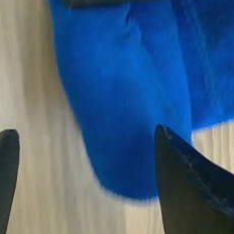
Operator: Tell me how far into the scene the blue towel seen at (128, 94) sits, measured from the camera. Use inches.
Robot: 6.7 in
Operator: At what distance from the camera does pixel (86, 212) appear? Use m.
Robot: 0.234 m
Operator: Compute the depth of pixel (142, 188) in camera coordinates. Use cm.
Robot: 17.8 cm
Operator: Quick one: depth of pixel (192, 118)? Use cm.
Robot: 21.8 cm
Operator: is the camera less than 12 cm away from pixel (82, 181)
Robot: No
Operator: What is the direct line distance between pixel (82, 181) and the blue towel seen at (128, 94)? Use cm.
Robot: 7.8 cm
